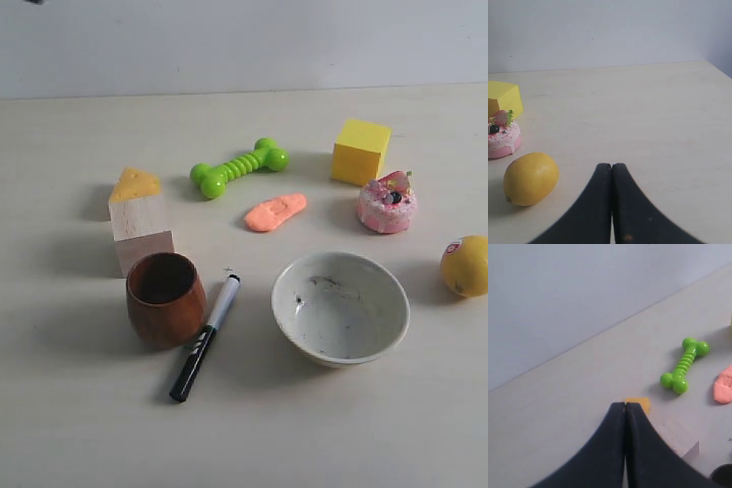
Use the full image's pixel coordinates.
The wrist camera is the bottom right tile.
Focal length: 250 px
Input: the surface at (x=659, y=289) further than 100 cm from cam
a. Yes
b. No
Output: b
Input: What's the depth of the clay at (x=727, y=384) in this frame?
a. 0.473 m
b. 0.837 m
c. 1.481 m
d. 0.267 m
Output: a
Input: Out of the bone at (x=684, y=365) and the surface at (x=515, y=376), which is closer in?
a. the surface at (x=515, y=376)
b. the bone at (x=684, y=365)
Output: b
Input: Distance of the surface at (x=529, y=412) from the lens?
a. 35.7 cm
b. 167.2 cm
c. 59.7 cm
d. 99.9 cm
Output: c
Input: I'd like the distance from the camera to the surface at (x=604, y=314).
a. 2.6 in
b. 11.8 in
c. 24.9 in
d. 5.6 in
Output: c
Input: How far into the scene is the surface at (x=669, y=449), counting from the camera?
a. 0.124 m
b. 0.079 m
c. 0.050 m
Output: b
